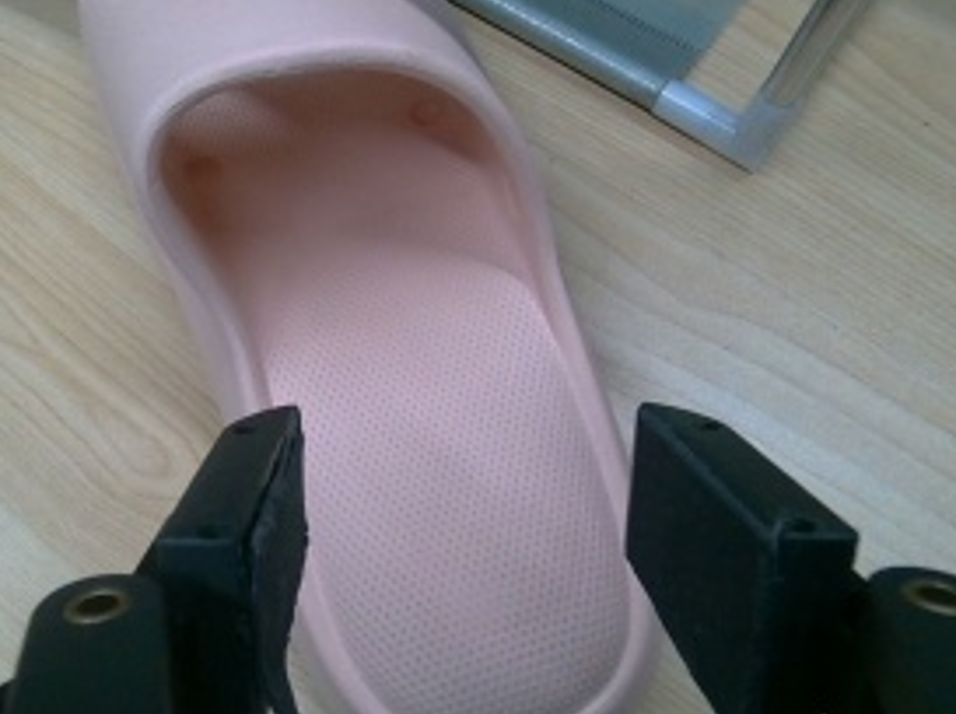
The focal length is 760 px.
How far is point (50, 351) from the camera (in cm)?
21.7
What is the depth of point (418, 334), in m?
0.18
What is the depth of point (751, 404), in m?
0.21
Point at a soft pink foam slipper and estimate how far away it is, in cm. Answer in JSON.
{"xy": [320, 148], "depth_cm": 21.5}
